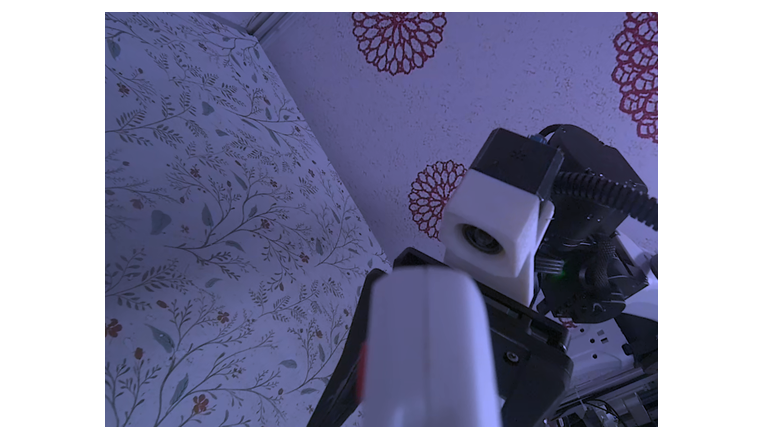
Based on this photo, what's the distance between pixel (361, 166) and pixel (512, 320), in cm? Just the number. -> 72.7
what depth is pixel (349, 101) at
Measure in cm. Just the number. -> 87.0
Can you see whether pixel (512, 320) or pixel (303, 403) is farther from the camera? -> pixel (303, 403)
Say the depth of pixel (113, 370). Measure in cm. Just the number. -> 32.3
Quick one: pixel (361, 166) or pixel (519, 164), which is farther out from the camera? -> pixel (361, 166)
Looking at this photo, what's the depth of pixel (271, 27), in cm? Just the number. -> 88.3
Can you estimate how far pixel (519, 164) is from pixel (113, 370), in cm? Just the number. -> 34.8
